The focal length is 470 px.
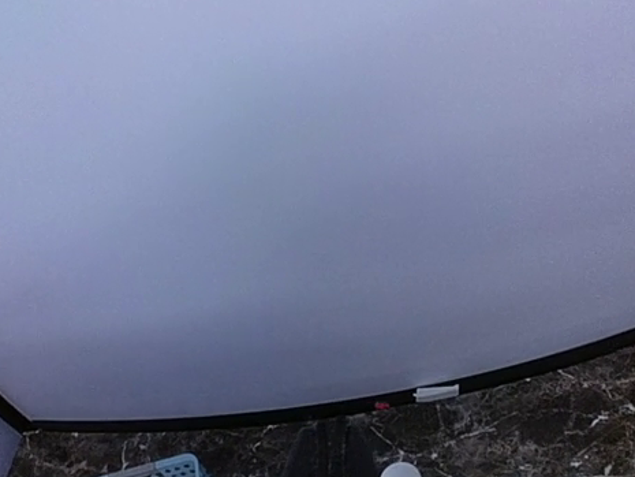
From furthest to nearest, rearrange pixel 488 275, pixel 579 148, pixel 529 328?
pixel 529 328
pixel 488 275
pixel 579 148

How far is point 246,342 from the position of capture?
0.593 metres

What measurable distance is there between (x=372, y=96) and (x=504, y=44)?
12.5cm

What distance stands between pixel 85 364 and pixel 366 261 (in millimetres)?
473

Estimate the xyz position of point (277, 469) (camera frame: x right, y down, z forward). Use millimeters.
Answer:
(-55, 319, 594)

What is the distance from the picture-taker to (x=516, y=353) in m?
0.605

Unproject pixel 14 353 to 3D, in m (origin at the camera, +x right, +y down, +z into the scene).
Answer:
(-0.507, 0.199, 0.658)

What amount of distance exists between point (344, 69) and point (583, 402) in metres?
0.505

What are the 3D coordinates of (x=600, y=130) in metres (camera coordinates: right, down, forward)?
(0.280, -0.103, 0.396)

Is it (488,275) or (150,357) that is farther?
(150,357)

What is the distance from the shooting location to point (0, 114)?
39.9 cm

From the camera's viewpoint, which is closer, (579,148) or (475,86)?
(475,86)

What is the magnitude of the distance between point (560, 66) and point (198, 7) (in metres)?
0.320

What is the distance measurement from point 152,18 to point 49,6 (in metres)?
0.104

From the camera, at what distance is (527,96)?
380mm

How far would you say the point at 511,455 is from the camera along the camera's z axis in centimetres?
50.5

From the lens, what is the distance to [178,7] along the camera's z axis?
342 millimetres

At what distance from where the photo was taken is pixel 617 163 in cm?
41.7

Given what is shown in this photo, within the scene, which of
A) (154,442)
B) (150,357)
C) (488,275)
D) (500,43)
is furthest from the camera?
(154,442)

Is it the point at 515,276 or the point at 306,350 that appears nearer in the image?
the point at 515,276

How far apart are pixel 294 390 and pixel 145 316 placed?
0.238 meters

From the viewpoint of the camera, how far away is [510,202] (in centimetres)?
45.2

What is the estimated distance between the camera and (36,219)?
1.580ft
